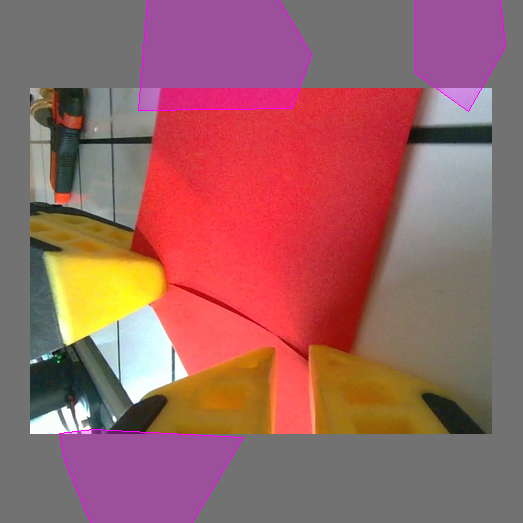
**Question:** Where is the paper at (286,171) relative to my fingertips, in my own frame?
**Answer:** The three-part move needed to put the fingertips on the paper at (286,171) is 2 mm to the left, 49 mm up and 31 mm forward.

